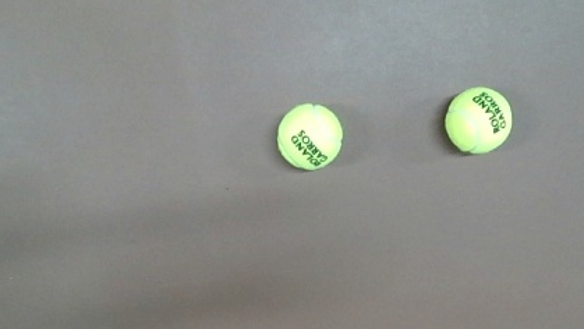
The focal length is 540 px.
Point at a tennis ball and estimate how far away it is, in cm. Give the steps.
Location: (480, 117)
Edge pixels: (449, 135), (509, 105)
Span in pixels = sqrt((509 - 449)^2 + (135 - 105)^2) = 67 px
True span ≈ 6.6 cm
Distance = focal length * true span / span in pixels = 540 * 6.6 / 67 = 53.2 cm
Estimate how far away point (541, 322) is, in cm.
66.6
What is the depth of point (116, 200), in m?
0.619
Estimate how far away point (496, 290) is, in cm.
65.4
